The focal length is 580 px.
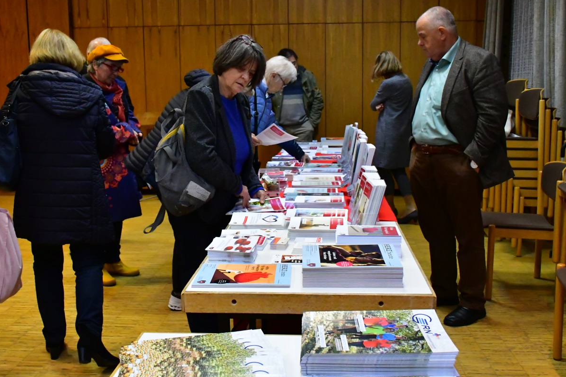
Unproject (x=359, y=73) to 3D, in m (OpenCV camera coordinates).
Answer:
(0.95, -1.42, 7.13)

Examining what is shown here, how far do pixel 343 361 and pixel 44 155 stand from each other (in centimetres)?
179

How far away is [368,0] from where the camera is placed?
6978 mm

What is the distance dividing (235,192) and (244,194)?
99 millimetres

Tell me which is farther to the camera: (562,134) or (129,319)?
(562,134)

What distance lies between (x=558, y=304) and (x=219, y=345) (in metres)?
2.05

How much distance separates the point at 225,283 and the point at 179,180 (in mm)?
783

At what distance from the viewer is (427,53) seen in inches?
122

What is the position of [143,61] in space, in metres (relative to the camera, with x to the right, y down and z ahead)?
(-1.79, -1.62, 7.36)

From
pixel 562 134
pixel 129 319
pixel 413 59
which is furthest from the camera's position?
pixel 413 59

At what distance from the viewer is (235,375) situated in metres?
1.13

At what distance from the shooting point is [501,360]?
9.04ft

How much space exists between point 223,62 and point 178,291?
142 centimetres

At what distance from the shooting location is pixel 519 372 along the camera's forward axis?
2.63 meters

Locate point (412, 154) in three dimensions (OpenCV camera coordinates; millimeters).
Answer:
(775, -203, 3452)

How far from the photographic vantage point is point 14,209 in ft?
8.38

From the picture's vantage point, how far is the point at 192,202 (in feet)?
7.69

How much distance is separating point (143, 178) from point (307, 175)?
0.96 metres

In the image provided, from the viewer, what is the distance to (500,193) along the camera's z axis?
4.86 meters

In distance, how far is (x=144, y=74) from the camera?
739 centimetres

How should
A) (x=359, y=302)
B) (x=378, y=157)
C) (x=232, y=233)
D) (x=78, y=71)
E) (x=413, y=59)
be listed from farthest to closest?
1. (x=413, y=59)
2. (x=378, y=157)
3. (x=78, y=71)
4. (x=232, y=233)
5. (x=359, y=302)

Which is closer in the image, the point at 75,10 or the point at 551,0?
the point at 551,0

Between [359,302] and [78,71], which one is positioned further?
[78,71]
